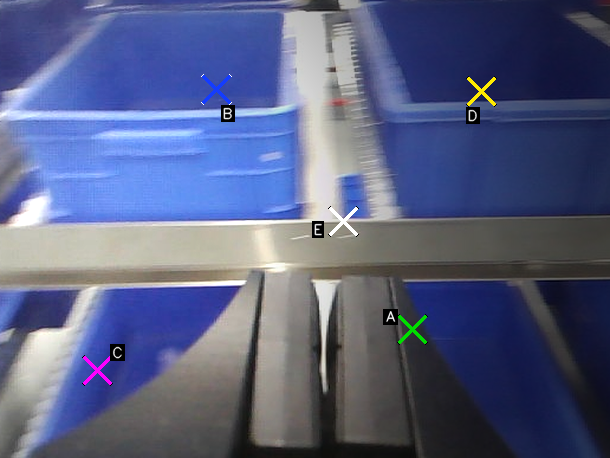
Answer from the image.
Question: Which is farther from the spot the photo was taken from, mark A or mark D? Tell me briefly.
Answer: Mark D, by depth.

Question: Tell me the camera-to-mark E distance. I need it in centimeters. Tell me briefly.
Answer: Around 70.4 centimetres.

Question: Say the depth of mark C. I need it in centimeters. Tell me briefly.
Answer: Approximately 111.1 centimetres.

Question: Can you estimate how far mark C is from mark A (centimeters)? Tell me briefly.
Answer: About 111.5 centimetres.

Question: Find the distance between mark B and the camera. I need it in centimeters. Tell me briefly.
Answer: That's 105.3 centimetres.

